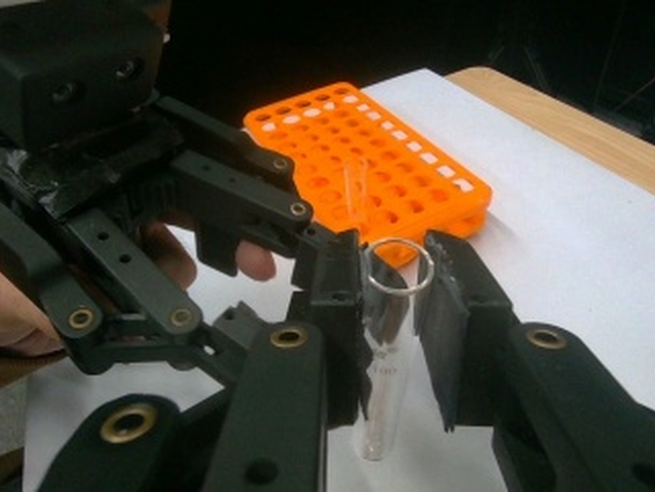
Check: the point at <224, 283> nearer than 700 mm to camera? Yes
Depth-wise, how much farther is the point at <428, 468> than the point at <123, 240>, in millimeters? 106 mm
How far does the point at <15, 201> lie from the point of view of this shot, in millimeters? 135 mm
Which one's nearer, the point at <600, 406> or the point at <617, 355>? The point at <600, 406>
What's the distance to the point at <543, 64> from the camera position, in millimeters? 1439 mm
Any idea how far the point at <123, 240> is from the point at <224, 283>, in millimeters? 228 mm
